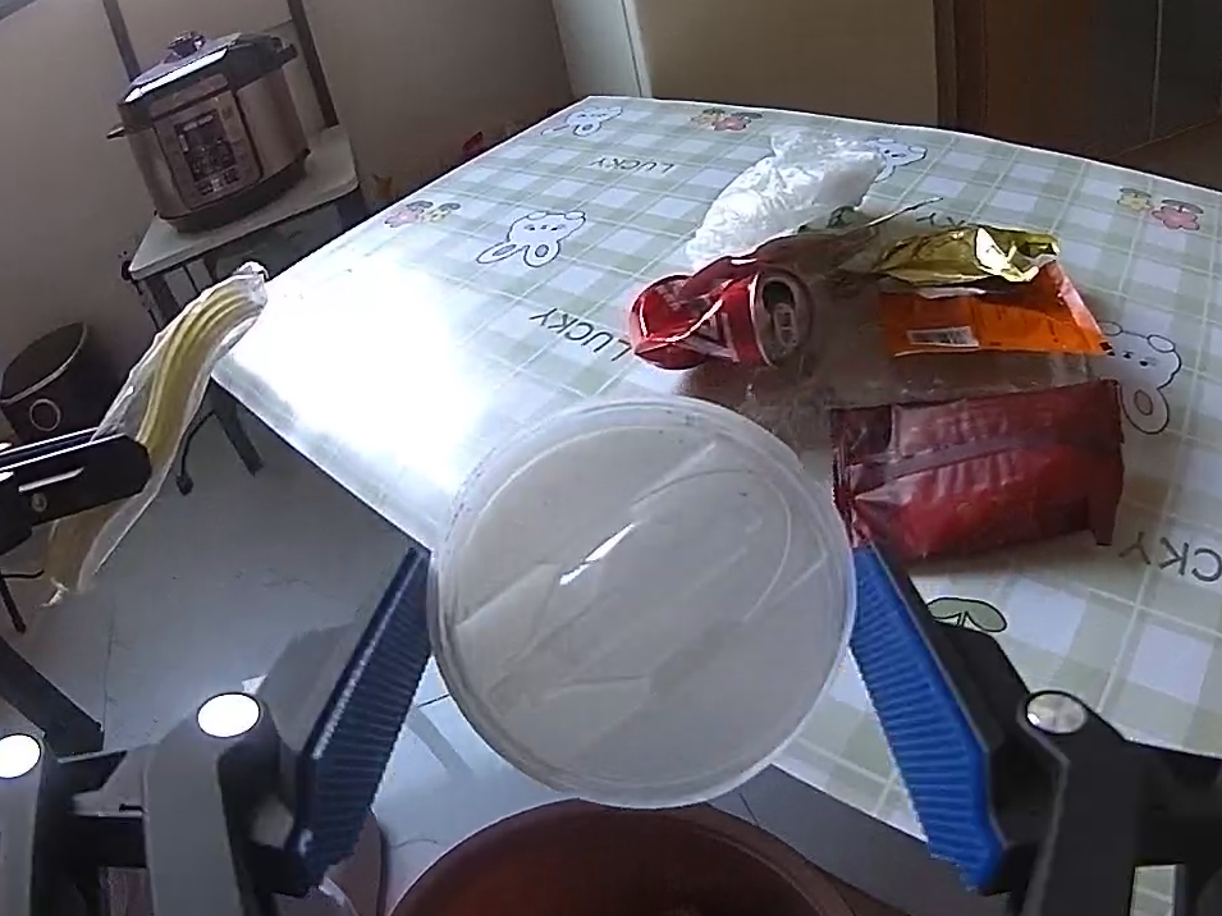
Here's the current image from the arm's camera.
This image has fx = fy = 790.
Query: If each half of the frame held a separate inventory, which half's inventory, left or right, would be missing the pressure cooker?
Result: right
Query: If you cut the photo in half but wanted to keep the pressure cooker, which half would you throw away, left or right?
Result: right
Query: Is the left half of the image free of the dark red snack bag near (964, 476)?
Result: yes
